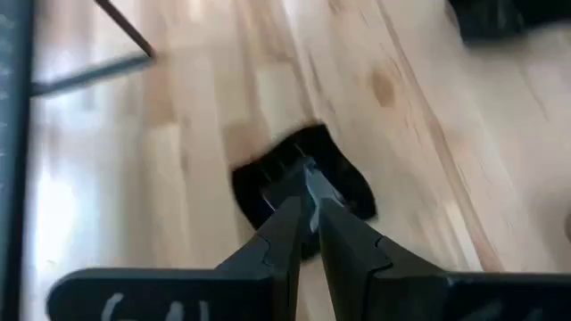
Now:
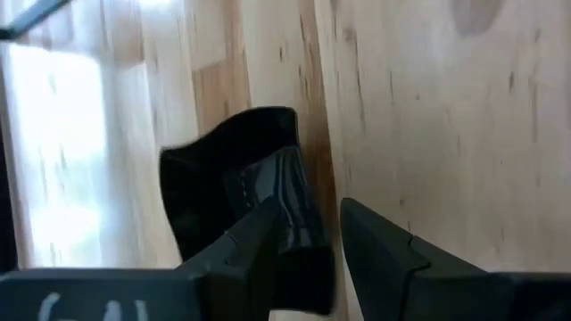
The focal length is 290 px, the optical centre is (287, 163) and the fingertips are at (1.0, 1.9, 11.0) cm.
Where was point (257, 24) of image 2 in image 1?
[271, 100]
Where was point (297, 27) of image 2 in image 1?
[297, 100]
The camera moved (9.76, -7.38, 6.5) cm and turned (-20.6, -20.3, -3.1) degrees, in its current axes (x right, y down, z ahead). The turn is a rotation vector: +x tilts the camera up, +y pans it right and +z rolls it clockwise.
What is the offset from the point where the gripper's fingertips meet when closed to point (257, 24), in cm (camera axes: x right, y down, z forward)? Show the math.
In image 1: (271, 100)
Lens distortion: small
With the camera's turn undone = (271, 100) rotated by (20.6, 20.3, 3.1) degrees = (392, -30)
Disparity in x = 392 - 257 = 135 px
Pixels from centre = 392 - 287 = 105 px
Depth = (focal length * move right - pixels from centre * move ahead) / disparity = (290 * 9.76 - 105 * 6.5) / 135 = (2830.4 - 682.5) / 135 = 2147.9 / 135 = 15.9 cm
Right of the camera = (x - centre x) * depth / focal length = (257 - 287) * 15.9 / 290 = -1.6 cm
Down from the camera = (y - centre y) * depth / focal length = (24 - 163) * 15.9 / 290 = -7.6 cm
From the fingertips = (right, down, depth) - fingertips = (-1.6, -7.6, 15.9) - (1.0, 1.9, 11.0) = (-2.6, -9.5, 4.9) cm
Is that point where the fingertips would close? no
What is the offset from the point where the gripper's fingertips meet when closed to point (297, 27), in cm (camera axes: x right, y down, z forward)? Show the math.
In image 1: (297, 100)
Lens distortion: small
With the camera's turn undone = (297, 100) rotated by (20.6, 20.3, 3.1) degrees = (427, -34)
Disparity in x = 427 - 297 = 130 px
Pixels from centre = 427 - 287 = 140 px
Depth = (focal length * move right - pixels from centre * move ahead) / disparity = (290 * 9.76 - 140 * 6.5) / 130 = (2830.4 - 910) / 130 = 1920.4 / 130 = 14.8 cm
Right of the camera = (x - centre x) * depth / focal length = (297 - 287) * 14.8 / 290 = 0.5 cm
Down from the camera = (y - centre y) * depth / focal length = (27 - 163) * 14.8 / 290 = -6.9 cm
From the fingertips = (right, down, depth) - fingertips = (0.5, -6.9, 14.8) - (1.0, 1.9, 11.0) = (-0.5, -8.8, 3.8) cm
Is that point where the fingertips would close? no
